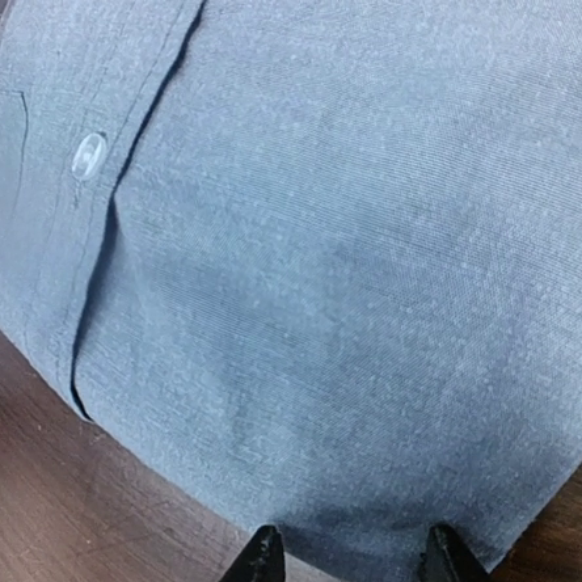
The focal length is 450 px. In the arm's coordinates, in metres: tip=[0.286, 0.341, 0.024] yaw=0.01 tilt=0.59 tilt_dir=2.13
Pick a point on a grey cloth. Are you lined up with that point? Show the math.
Grey cloth: at (350, 281)
Going straight down, the gripper lands at: (354, 550)
Gap right in the picture ≈ 0.005 m
Gap up in the picture ≈ 0.060 m
Picture right, in the arm's axes = (cos(yaw), sin(yaw)) = (cos(0.01), sin(0.01)) = (1.000, 0.010)
Picture up, in the arm's axes = (-sin(yaw), cos(yaw)) = (-0.010, 1.000)
Move = gap right * picture right + gap up * picture up = 0.005 * (1.000, 0.010) + 0.060 * (-0.010, 1.000) = (0.004, 0.060) m
Goal = tip + move = (0.286, 0.341) + (0.004, 0.060) = (0.290, 0.401) m
Length of the move = sqrt(0.004^2 + 0.060^2) = 0.060 m
Lined up (within 0.02 m)? 0.060 >= 0.02, so no
